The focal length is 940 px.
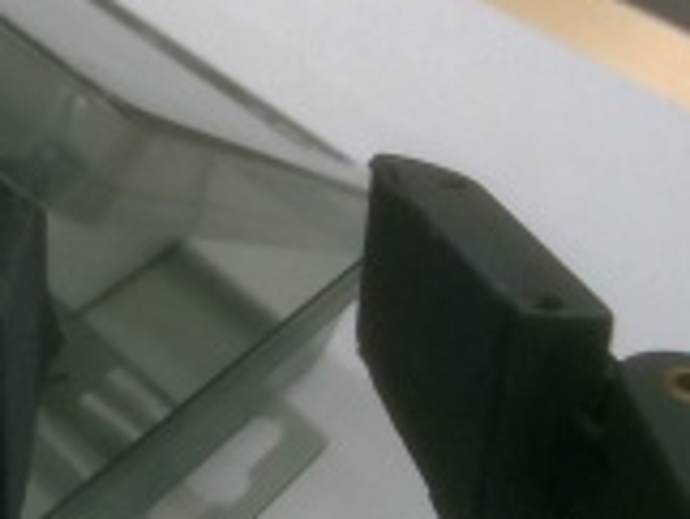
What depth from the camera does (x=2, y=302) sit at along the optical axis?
6.9 centimetres

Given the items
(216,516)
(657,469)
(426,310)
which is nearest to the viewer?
(657,469)

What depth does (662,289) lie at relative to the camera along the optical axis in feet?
0.946

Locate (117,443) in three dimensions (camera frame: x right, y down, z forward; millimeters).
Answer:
(-48, 40, 198)

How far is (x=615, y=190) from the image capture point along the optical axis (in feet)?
1.026

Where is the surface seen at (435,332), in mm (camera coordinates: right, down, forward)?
(7, 6, 88)

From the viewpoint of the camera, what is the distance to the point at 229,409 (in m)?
0.170

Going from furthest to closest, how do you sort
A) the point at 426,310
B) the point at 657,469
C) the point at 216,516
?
1. the point at 216,516
2. the point at 426,310
3. the point at 657,469

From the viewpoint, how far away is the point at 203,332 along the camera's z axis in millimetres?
226

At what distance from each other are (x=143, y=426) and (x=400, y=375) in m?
0.122

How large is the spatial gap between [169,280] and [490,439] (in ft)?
0.532

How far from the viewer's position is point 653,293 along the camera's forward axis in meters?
0.285

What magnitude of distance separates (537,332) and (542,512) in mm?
16

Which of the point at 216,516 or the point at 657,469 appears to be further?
the point at 216,516

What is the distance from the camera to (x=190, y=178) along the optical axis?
95mm

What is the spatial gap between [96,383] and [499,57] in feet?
0.670

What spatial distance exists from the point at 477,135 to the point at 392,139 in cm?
3.0

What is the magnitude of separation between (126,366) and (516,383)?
0.149 metres

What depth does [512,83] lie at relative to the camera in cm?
33.8

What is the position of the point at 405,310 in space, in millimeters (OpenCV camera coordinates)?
(5, 5, 94)

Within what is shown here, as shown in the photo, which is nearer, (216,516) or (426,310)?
(426,310)

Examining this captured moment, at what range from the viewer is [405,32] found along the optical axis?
343mm
